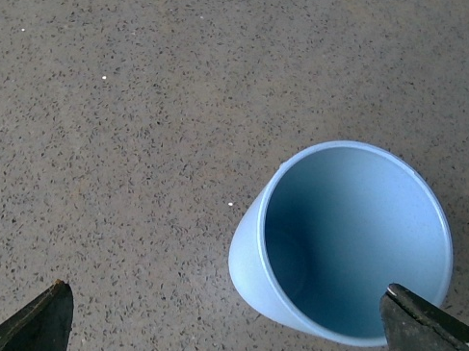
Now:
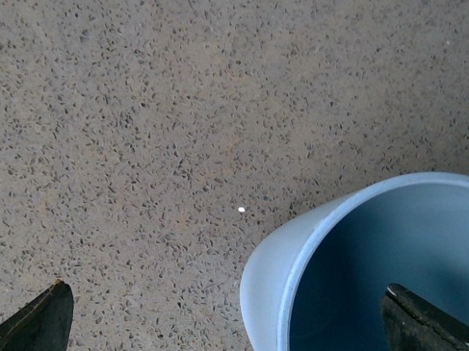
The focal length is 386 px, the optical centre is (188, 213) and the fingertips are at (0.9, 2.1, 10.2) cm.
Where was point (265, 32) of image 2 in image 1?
[250, 78]
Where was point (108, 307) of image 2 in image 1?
[123, 272]
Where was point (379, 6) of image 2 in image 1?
[333, 67]
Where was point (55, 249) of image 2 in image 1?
[83, 224]
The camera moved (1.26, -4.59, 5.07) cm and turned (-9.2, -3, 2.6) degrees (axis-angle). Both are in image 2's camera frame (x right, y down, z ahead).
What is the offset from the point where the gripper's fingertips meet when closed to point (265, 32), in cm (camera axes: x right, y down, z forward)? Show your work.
Same point in image 1: (250, 78)
Lens distortion: small
With the camera's turn undone = (250, 78) rotated by (9.2, 3, -2.6) degrees = (268, -2)
Disparity in y = -2 − 32 = -34 px
Pixels from centre = -2 − 213 = -215 px
Depth = (focal length × move down − pixels from centre × move ahead) / disparity = (386 × (-4.59) − (-215) × 5.07) / (-34) = (-1771.74 − (-1090.05)) / (-34) = -681.69 / (-34) = 20.0 cm
Right of the camera = (x − centre x) × depth / focal length = (265 − 188) × 20.0 / 386 = 4.0 cm
Down from the camera = (y − centre y) × depth / focal length = (32 − 213) × 20.0 / 386 = -9.4 cm
From the fingertips = (right, down, depth) − fingertips = (4.0, -9.4, 20.0) − (0.9, 2.1, 10.2) = (3.1, -11.5, 9.8) cm
Is that point where the fingertips would close? no
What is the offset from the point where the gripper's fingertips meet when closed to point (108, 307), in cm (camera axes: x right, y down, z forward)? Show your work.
Same point in image 1: (123, 272)
Lens distortion: small
With the camera's turn undone = (123, 272) rotated by (9.2, 3, -2.6) degrees = (146, 212)
Disparity in y = 212 − 307 = -95 px
Pixels from centre = 212 − 213 = -1 px
Depth = (focal length × move down − pixels from centre × move ahead) / disparity = (386 × (-4.59) − (-1) × 5.07) / (-95) = (-1771.74 − (-5.07)) / (-95) = -1766.67 / (-95) = 18.6 cm
Right of the camera = (x − centre x) × depth / focal length = (108 − 188) × 18.6 / 386 = -3.9 cm
Down from the camera = (y − centre y) × depth / focal length = (307 − 213) × 18.6 / 386 = 4.5 cm
From the fingertips = (right, down, depth) − fingertips = (-3.9, 4.5, 18.6) − (0.9, 2.1, 10.2) = (-4.8, 2.4, 8.4) cm
Is that point where the fingertips would close? no
